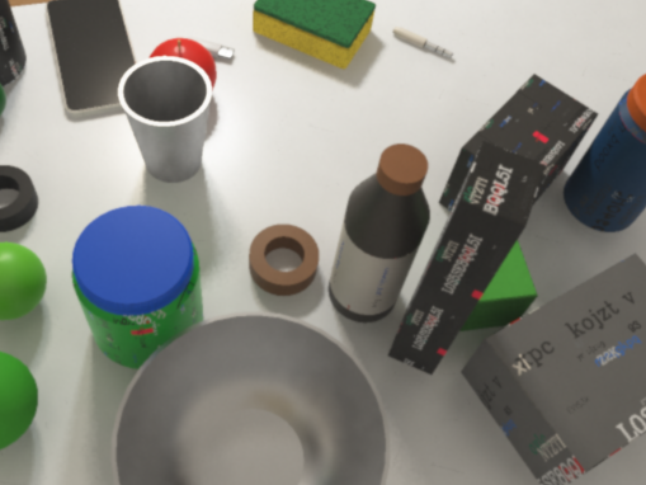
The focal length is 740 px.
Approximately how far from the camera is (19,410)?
47.1 centimetres

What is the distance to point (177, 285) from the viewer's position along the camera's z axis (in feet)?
1.532

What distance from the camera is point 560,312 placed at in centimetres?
52.7

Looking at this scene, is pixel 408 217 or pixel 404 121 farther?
pixel 404 121

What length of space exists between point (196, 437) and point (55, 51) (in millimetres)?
388

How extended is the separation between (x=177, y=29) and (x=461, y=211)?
0.439 meters

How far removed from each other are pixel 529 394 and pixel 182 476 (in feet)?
0.785

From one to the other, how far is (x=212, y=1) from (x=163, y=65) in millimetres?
191

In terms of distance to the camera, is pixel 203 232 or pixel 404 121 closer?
pixel 203 232

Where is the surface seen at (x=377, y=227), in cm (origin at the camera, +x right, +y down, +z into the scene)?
(3.5, -0.9, 47.3)

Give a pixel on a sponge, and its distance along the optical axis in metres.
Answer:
(312,17), 0.700 metres

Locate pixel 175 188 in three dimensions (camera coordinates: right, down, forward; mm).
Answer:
(-125, -46, 626)

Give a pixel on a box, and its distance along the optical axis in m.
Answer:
(593, 371), 0.506 m

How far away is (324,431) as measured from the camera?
522 mm

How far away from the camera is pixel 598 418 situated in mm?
489

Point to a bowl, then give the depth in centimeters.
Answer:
(250,434), 52.2 centimeters

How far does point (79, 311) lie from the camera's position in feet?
1.839

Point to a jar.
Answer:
(136, 281)

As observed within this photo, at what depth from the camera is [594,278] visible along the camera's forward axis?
545 millimetres

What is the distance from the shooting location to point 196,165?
624mm
